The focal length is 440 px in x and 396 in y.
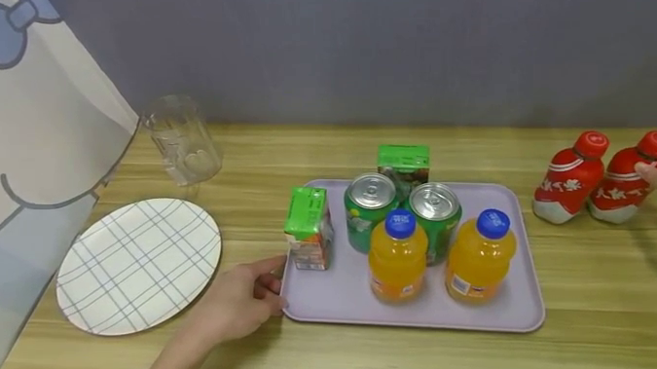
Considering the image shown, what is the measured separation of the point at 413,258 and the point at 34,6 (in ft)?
1.77

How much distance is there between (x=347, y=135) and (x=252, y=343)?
356 mm

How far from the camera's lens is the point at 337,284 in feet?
1.82

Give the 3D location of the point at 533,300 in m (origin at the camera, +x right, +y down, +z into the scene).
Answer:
(0.235, 0.145, 0.513)

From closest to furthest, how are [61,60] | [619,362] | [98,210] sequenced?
1. [619,362]
2. [61,60]
3. [98,210]

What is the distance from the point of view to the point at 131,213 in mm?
638

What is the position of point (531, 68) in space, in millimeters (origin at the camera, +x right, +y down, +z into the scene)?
(272, -171, 560)

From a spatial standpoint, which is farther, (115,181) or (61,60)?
(115,181)

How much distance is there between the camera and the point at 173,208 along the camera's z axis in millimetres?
639

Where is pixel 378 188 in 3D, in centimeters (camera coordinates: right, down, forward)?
(5.7, 0.4, 50.2)

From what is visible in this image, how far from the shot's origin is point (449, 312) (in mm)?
519

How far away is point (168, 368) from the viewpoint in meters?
0.42

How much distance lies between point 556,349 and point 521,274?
0.09m

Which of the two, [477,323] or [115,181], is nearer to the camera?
[477,323]

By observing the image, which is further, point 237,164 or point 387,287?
point 237,164

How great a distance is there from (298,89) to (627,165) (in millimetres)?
438

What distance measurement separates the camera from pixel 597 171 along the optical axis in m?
0.49

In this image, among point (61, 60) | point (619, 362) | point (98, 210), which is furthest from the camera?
point (98, 210)

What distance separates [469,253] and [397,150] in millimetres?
160

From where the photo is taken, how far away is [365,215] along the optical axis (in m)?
0.51

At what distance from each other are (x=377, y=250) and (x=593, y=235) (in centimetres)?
30.9

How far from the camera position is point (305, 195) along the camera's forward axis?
1.678 feet

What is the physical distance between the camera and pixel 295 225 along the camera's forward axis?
0.49 metres
